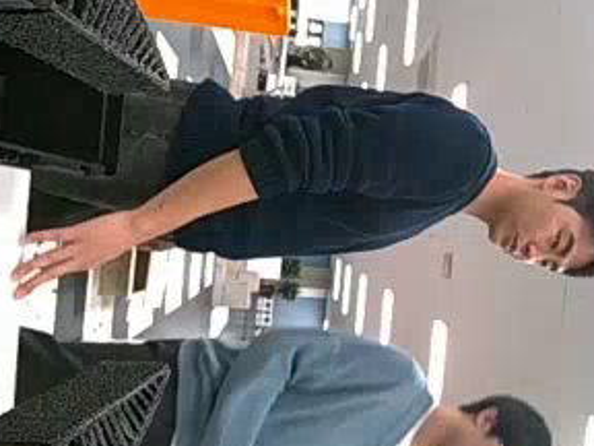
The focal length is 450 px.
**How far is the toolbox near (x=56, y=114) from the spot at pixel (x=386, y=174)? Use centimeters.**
approx. 42.5 cm

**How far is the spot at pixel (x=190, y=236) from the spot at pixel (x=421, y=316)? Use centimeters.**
approx. 457.2 cm

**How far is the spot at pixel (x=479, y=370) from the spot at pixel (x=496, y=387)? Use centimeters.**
approx. 27.4 cm

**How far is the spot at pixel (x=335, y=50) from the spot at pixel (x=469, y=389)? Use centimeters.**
approx. 618.3 cm

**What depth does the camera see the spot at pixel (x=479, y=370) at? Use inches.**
approx. 134.5 in

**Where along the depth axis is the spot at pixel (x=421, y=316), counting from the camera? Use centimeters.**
approx. 499.7 cm

